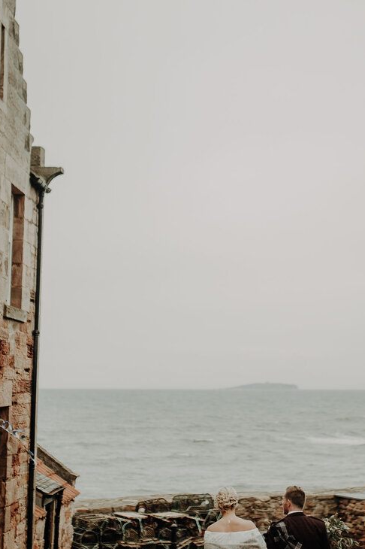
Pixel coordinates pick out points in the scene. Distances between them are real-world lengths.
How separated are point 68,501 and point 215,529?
7.93m

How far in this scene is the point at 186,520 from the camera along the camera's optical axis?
67.6 feet

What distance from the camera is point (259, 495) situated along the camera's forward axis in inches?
860

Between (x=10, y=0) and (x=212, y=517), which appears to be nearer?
(x=10, y=0)

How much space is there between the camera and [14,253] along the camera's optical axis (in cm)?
1314

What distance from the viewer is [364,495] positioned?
23049 millimetres

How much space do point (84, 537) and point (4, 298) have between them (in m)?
8.90

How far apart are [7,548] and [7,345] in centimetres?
239

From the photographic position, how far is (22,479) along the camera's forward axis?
1296 cm

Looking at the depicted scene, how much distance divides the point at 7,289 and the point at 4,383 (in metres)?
1.31

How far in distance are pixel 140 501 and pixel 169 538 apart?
1750 mm

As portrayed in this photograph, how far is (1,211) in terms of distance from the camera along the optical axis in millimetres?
11644

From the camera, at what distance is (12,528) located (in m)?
12.3

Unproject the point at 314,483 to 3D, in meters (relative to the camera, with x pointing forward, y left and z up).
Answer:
(59.40, -7.92, -12.45)

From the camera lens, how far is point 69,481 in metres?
16.9

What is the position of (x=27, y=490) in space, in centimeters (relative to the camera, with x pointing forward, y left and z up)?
(1333, 204, -283)

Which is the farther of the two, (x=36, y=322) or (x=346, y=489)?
(x=346, y=489)

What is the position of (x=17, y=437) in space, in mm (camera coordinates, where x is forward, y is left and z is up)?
(12059, 1971, -1932)

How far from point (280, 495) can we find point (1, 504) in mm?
11934

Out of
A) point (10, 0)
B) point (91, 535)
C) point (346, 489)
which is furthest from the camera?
point (346, 489)

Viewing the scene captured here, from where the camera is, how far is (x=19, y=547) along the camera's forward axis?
12.8 meters

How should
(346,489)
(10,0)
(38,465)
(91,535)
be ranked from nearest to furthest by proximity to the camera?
(10,0) → (38,465) → (91,535) → (346,489)

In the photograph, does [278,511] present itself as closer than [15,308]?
No
